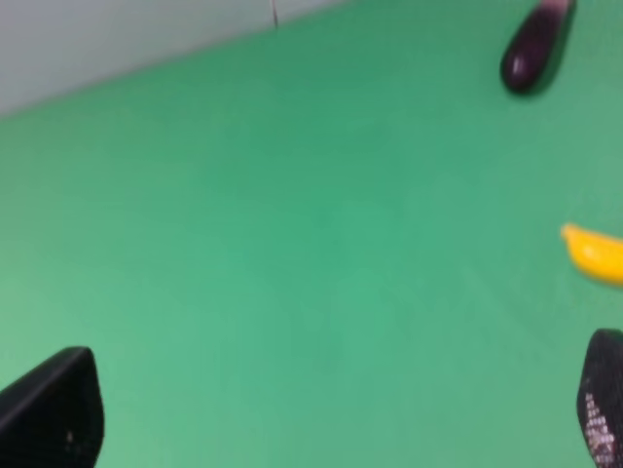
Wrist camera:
Q1. Camera-to-spot at (x=300, y=179) range? I need it in cm. A rough figure will do. Format: JSON
A1. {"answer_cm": 57}

Q2. Check if the spot at (x=144, y=148) is closer to camera than the spot at (x=513, y=316). Format: JSON
A2. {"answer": false}

Q3. need distance the spot at (x=144, y=148) to the spot at (x=300, y=179)
I need it in cm. A rough figure will do. Format: JSON
A3. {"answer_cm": 17}

Q4. Estimate depth: the spot at (x=473, y=425). I need it in cm. A rough figure will do. Format: JSON
A4. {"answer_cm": 46}

Q5. camera to the spot at (x=198, y=126) distance pls
I need it in cm. A rough figure will do. Format: JSON
A5. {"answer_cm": 62}

Q6. Looking at this photo, what's the depth of the spot at (x=63, y=237)? I need it in cm. A rough figure will do. Format: JSON
A6. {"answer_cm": 57}

